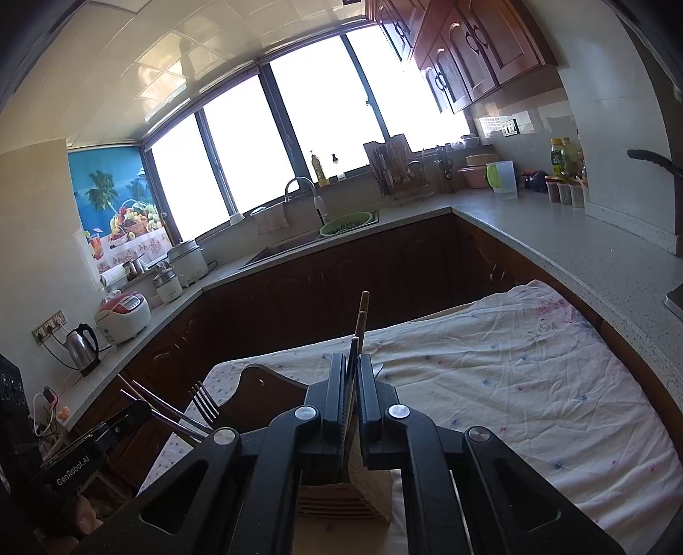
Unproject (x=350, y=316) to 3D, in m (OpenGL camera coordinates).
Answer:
(0.018, -0.119, -1.370)

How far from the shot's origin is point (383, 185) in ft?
4.59

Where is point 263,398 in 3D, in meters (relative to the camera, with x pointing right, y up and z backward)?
(-0.069, -0.087, -0.199)

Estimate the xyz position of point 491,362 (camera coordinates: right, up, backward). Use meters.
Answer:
(0.206, -0.099, -0.328)

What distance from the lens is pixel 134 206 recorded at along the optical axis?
5.105ft

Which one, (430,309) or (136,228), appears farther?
(136,228)

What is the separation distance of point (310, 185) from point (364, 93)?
0.81 meters

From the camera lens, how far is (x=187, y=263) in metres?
1.59

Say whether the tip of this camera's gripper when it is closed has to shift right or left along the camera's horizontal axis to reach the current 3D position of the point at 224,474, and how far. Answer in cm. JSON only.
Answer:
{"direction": "left", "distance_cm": 3.2}

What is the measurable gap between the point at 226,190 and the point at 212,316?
3.503 feet

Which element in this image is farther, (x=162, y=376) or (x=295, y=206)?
(x=295, y=206)

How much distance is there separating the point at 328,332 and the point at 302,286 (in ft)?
0.97

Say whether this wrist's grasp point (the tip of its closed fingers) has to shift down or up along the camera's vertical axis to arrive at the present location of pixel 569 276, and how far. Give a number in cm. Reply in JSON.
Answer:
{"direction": "up", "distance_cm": 6.6}

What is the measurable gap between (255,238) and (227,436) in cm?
190.2

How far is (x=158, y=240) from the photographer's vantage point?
1807mm

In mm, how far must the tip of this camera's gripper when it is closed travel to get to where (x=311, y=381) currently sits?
332

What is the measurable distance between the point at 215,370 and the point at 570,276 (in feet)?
2.54

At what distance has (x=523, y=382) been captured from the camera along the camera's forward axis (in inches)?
10.73

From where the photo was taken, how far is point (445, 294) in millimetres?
1261

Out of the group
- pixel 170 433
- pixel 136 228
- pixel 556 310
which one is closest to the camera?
pixel 556 310

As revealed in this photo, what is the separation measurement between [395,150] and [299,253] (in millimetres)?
807

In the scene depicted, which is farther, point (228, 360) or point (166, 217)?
point (166, 217)

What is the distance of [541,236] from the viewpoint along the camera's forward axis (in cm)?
49.7

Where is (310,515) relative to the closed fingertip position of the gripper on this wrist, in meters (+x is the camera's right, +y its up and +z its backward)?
(-0.037, -0.179, -0.057)

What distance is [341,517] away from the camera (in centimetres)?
18.0

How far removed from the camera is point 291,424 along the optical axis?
0.07 m

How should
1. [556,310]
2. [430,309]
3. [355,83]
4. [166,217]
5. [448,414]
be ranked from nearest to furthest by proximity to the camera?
[448,414]
[556,310]
[430,309]
[355,83]
[166,217]
